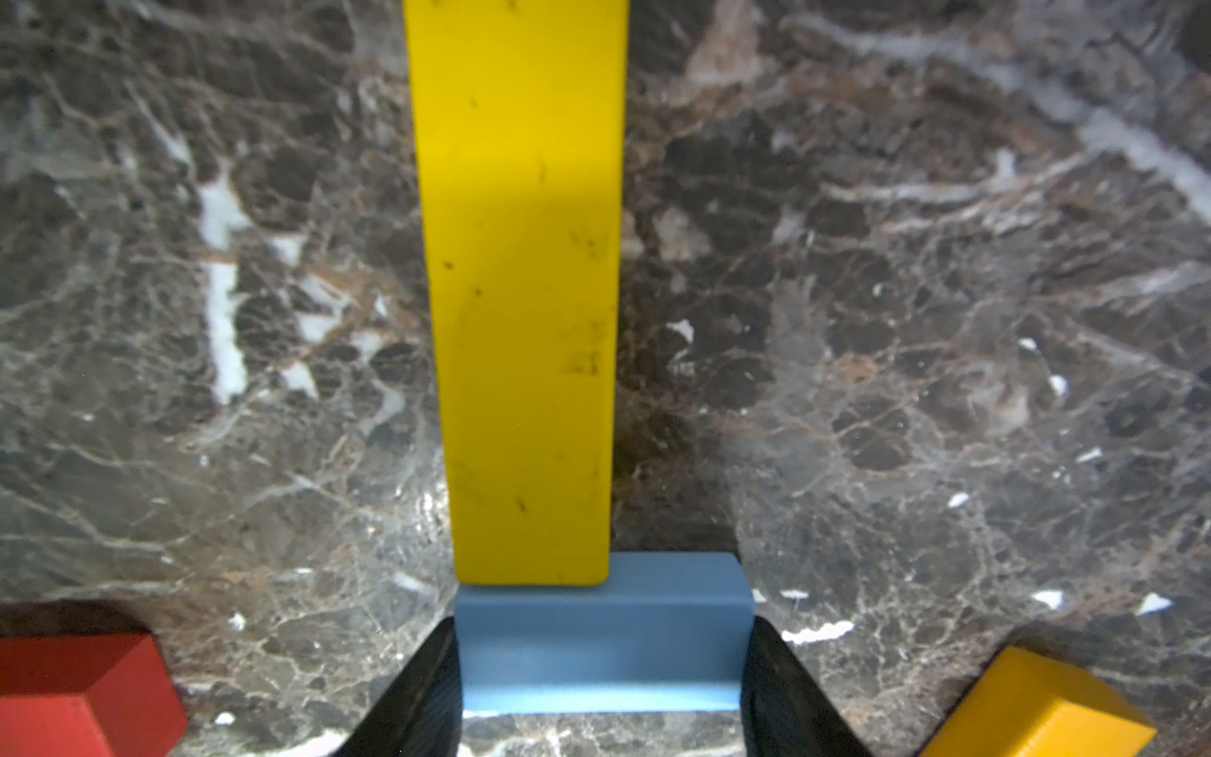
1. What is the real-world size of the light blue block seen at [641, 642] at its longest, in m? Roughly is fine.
0.06 m.
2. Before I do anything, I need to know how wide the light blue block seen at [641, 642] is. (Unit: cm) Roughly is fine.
3 cm.
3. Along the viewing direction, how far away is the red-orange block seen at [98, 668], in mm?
92 mm.
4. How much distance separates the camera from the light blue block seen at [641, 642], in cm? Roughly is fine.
8 cm.
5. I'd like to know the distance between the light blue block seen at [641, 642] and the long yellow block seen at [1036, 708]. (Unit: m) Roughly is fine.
0.10 m.
